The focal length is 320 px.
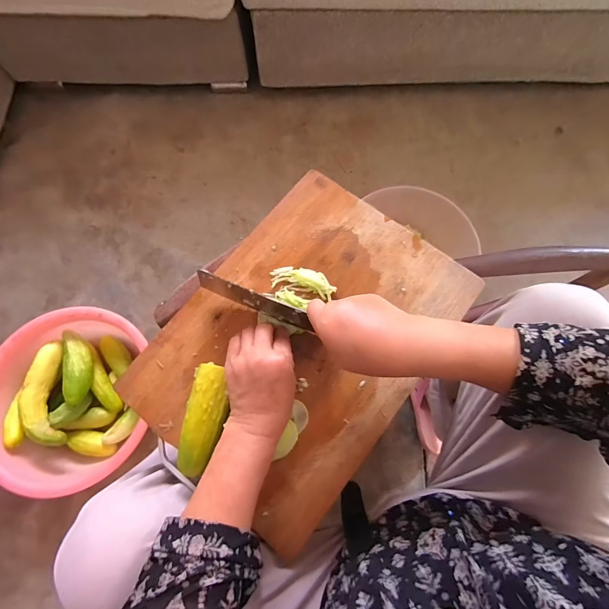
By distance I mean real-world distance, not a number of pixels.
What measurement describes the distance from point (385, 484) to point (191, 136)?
1083 millimetres

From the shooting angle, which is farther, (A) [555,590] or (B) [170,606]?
(B) [170,606]

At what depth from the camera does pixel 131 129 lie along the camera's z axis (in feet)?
3.200

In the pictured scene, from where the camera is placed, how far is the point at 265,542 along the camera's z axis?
34.2 centimetres

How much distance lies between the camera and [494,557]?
0.723 ft

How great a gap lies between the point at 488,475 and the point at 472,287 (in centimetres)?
22.1

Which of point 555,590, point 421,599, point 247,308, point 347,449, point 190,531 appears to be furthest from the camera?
point 247,308

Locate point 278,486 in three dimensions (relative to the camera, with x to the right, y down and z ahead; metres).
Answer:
(-0.030, 0.203, 0.355)

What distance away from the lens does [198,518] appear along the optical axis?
0.272 m

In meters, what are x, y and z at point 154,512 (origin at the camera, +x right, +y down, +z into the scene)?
(-0.148, 0.205, 0.315)

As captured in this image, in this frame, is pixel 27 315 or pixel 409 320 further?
pixel 27 315

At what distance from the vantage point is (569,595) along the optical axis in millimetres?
177

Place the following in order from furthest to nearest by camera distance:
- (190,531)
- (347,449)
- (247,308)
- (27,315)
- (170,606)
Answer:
(27,315) → (247,308) → (347,449) → (190,531) → (170,606)

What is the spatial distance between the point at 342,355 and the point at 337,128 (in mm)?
899

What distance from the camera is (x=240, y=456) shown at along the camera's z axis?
299mm

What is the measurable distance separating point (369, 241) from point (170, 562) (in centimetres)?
39.4

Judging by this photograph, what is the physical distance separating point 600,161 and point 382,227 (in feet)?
3.058

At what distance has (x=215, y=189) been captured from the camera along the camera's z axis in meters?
0.929

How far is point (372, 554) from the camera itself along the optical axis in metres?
0.277

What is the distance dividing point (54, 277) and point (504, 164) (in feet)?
4.352

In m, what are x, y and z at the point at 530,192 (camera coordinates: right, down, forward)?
(0.670, -0.332, 0.946)

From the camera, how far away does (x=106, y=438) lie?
0.687 metres
